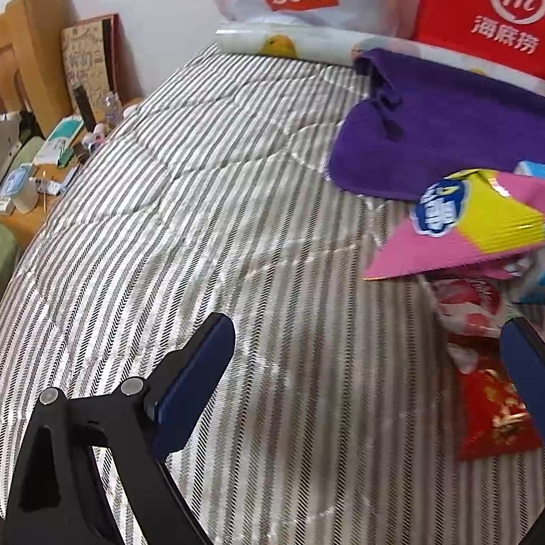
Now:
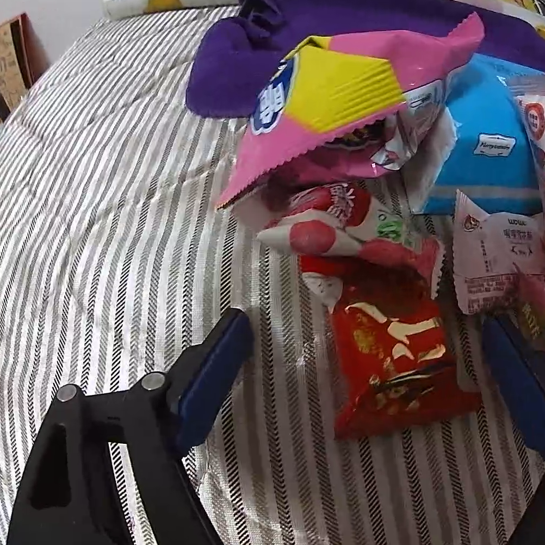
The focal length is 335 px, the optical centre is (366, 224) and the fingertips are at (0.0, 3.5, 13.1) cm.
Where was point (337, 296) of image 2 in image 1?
[474, 363]
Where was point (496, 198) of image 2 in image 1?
out of view
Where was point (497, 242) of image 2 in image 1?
out of view
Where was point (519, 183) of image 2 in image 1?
out of view
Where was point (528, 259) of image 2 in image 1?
out of view
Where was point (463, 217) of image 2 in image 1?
out of view
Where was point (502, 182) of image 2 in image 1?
out of view
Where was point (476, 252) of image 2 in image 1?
out of view
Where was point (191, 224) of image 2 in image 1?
[346, 290]
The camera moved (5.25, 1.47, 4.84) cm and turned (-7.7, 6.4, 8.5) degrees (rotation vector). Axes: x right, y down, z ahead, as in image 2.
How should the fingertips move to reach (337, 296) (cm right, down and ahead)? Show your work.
In image 1: (474, 363)
Lens distortion: too large to triangulate
Depth ≈ 11.1 cm
Right of the camera = (x − centre x) × depth / focal length = (337 − 366) × 11.1 / 335 = -1.0 cm
Down from the camera = (y − centre y) × depth / focal length = (296 − 224) × 11.1 / 335 = 2.4 cm
From the fingertips = (right, down, depth) − fingertips = (-1.0, 2.4, 11.1) − (0.0, 3.5, 13.1) = (-1.0, -1.1, -2.0) cm
Would the fingertips close on that exact spot? maybe
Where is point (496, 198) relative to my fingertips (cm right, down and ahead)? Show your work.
In image 1: out of view, so can't triangulate
Depth ≈ 15.8 cm
Right of the camera ≈ 6.5 cm
Down from the camera ≈ -1.3 cm
From the fingertips = (right, down, depth) − fingertips = (6.5, -1.3, 15.8) − (0.0, 3.5, 13.1) = (6.5, -4.8, 2.7) cm
Would the fingertips close on that exact spot? no
